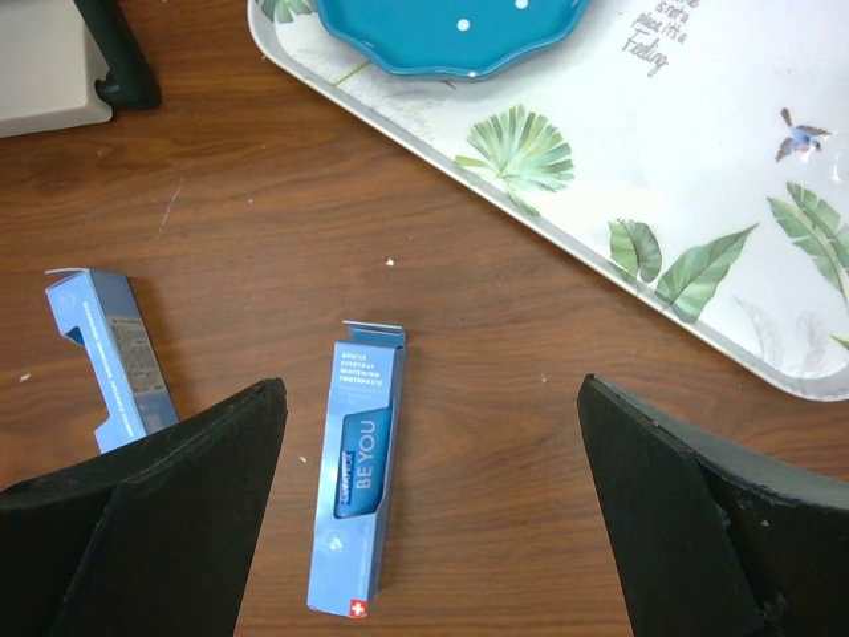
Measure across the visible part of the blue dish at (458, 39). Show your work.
Real span: about 13.1 cm
Edges: (340, 39), (563, 39)
Apparent span = 563 - 340 = 223 px
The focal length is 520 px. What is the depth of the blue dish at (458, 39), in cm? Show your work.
Depth = focal length * real span / apparent span = 520 * 13.1 / 223 = 30.5 cm
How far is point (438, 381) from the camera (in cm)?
33.0
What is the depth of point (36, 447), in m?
0.365
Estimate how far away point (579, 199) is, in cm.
31.5
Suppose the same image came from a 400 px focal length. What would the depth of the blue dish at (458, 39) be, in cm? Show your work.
Depth = focal length * real span / apparent span = 400 * 13.1 / 223 = 23.5 cm
